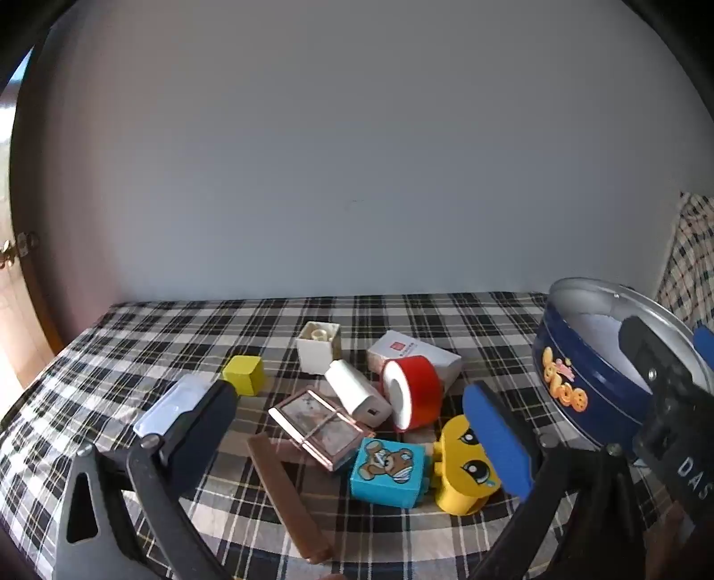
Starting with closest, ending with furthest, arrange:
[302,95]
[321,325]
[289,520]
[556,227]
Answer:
[289,520] < [321,325] < [302,95] < [556,227]

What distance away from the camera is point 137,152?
0.997 feet

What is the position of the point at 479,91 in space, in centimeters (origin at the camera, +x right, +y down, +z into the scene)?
(18.0, -29.4, 25.8)

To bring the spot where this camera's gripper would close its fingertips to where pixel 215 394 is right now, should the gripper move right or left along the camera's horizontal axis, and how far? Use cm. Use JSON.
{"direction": "left", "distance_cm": 4.7}

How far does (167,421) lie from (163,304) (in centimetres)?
32.2

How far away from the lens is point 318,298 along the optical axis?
0.394m

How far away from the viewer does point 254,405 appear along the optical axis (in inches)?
8.40

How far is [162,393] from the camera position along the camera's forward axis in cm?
21.7

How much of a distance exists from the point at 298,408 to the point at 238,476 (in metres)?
0.071

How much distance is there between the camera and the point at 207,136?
304mm

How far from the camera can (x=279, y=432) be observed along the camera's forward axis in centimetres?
18.9

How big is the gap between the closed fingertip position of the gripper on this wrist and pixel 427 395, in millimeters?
66

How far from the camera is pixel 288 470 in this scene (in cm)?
15.9

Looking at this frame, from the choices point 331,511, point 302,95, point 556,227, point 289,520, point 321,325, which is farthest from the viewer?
point 556,227

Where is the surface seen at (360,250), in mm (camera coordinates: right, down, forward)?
(16, -76, 375)

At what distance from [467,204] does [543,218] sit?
140mm

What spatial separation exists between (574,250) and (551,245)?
0.064m

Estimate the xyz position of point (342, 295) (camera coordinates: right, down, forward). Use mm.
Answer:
(-10, -14, 403)

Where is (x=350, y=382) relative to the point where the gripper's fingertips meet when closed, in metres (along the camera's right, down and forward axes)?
(0.001, 0.020, 0.061)

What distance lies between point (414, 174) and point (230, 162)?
25.7 cm

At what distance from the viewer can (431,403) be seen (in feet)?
0.541

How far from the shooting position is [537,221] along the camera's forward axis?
1.109 feet

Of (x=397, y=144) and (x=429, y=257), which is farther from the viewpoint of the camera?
(x=429, y=257)

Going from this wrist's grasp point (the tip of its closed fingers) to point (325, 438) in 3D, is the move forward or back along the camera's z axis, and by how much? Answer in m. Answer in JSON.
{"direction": "forward", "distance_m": 0.038}

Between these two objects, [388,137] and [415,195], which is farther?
[415,195]

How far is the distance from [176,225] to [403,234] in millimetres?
354
